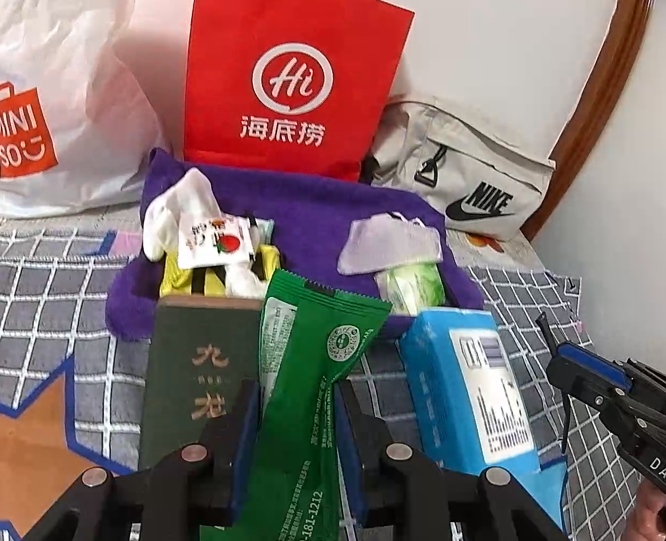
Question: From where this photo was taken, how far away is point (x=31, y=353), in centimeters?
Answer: Looks like 18.3 centimeters.

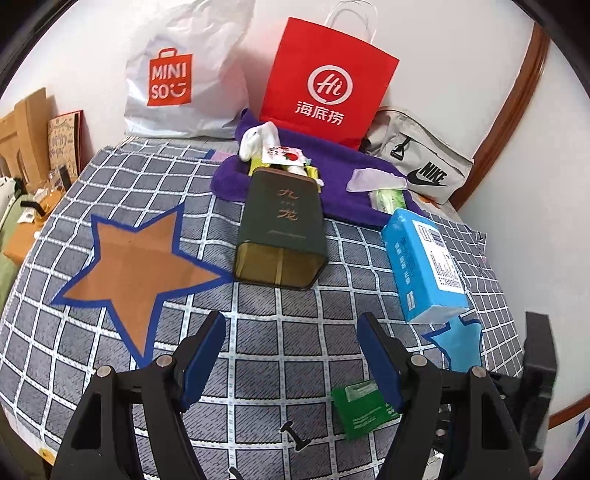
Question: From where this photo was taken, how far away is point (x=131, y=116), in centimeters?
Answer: Looks like 29.1 centimeters.

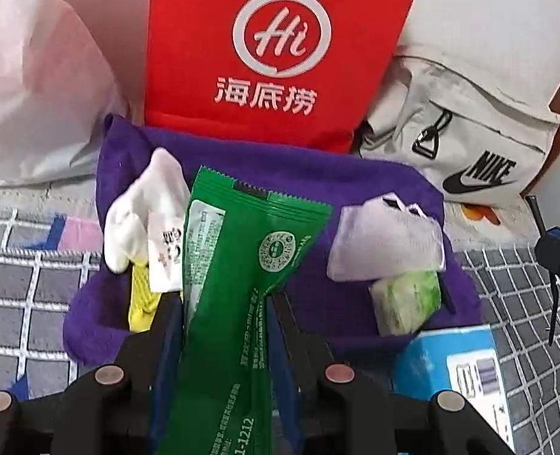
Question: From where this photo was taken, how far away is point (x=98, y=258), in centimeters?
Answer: Looks like 28.0 centimeters.

